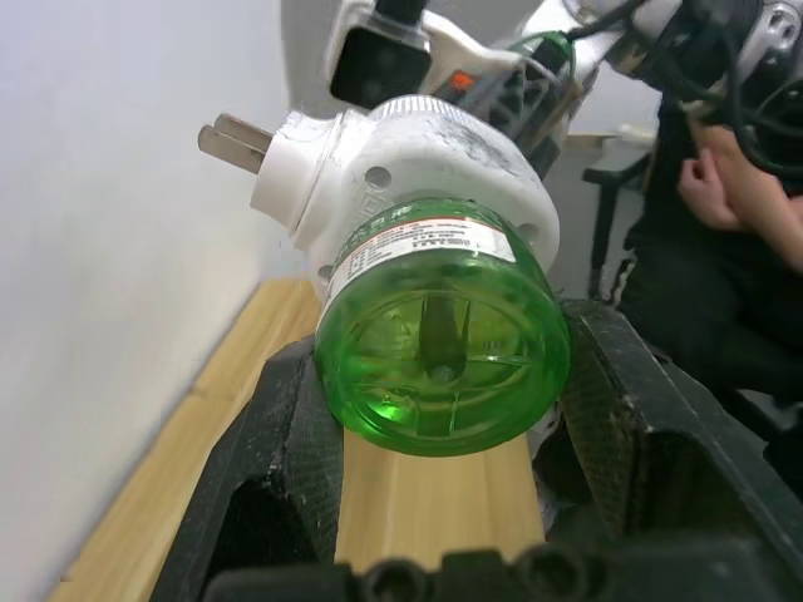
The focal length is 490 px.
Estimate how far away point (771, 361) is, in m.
0.875
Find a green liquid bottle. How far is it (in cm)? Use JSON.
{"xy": [442, 344], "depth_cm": 8.4}
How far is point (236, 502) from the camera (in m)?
0.060
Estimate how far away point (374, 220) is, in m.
0.096
